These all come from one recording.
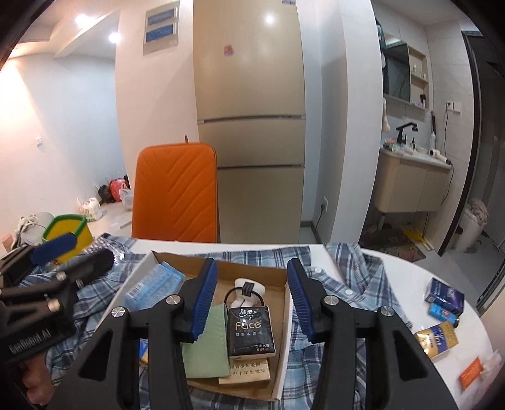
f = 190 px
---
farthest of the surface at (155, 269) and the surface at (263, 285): the surface at (263, 285)
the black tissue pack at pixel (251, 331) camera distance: 7.2 in
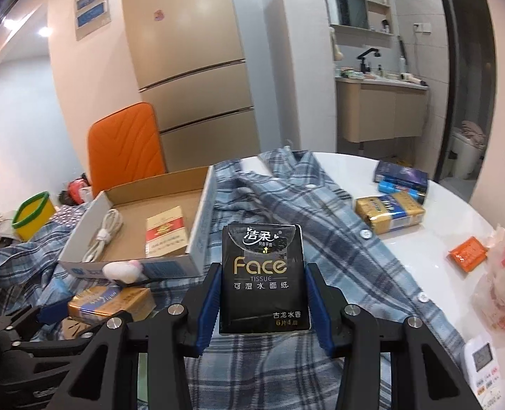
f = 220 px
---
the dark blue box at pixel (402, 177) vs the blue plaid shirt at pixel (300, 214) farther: the dark blue box
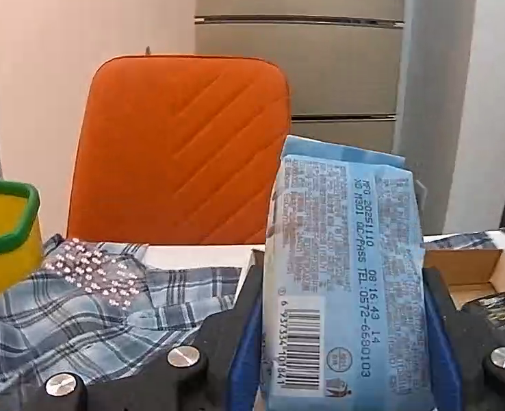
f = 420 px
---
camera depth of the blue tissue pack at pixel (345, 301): 3.8 in
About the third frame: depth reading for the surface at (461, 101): 44.2 in
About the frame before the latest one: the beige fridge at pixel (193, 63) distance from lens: 31.8 in
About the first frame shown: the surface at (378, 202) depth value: 44.4 in
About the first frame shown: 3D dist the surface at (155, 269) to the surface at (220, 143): 30.5 in
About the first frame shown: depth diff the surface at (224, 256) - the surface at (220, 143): -20.7 in
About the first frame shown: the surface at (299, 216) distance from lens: 42.3 in
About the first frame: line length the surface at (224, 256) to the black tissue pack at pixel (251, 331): 7.5 in
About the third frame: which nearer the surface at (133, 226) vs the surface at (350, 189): the surface at (350, 189)
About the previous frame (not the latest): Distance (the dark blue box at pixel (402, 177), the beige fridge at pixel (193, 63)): 37.2 in
